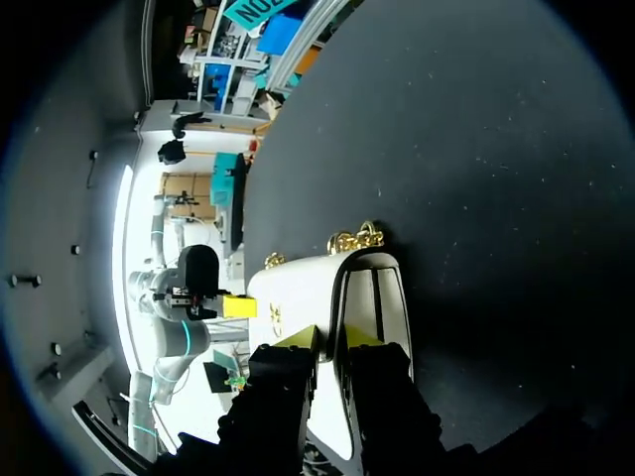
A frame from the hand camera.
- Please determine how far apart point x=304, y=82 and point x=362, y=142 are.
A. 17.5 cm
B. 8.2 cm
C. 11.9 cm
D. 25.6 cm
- D.
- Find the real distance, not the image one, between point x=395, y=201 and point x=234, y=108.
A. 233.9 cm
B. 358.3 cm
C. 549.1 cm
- B.
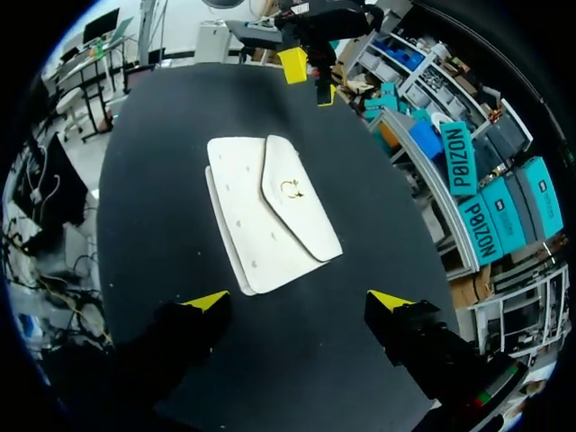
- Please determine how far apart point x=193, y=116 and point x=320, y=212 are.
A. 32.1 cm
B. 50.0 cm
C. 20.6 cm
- A.
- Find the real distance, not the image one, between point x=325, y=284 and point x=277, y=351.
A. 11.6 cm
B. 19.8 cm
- A.
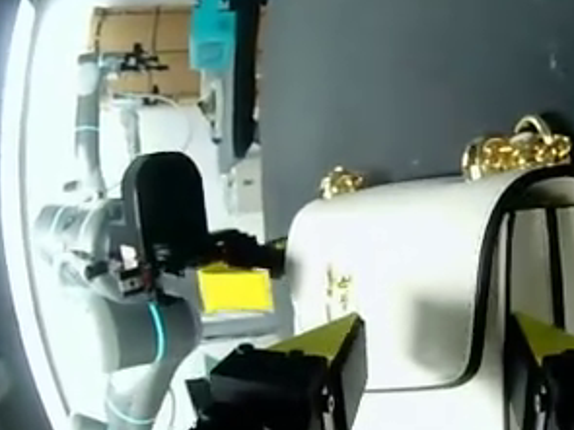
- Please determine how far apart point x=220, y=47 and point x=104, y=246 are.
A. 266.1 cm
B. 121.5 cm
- B.
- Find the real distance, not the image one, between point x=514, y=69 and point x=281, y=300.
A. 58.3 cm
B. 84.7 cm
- A.
